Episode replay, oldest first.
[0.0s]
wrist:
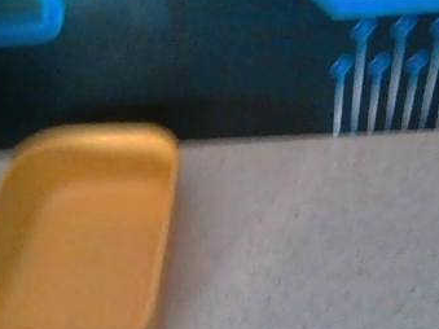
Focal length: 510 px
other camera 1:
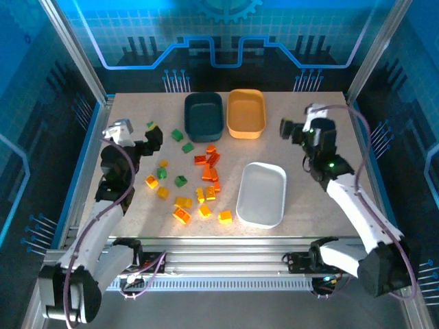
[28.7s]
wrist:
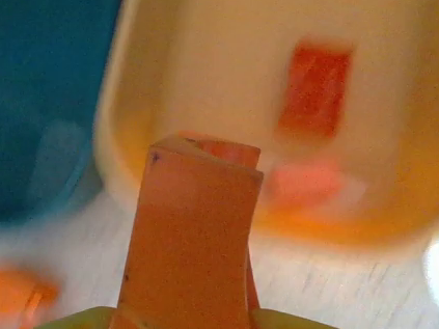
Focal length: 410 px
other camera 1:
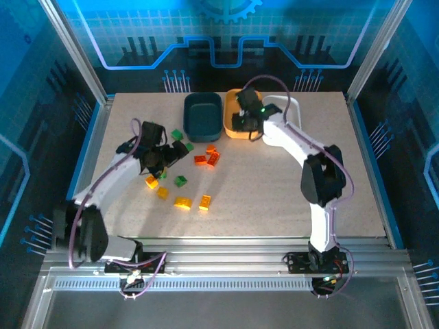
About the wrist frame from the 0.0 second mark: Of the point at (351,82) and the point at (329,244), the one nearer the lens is the point at (329,244).
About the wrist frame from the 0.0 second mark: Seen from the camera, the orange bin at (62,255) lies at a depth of 459 mm.
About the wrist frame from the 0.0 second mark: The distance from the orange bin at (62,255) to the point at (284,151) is 245 mm.
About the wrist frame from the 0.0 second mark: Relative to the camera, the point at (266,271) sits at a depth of 429 mm.
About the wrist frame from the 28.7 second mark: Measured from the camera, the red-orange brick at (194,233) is 78 mm away.
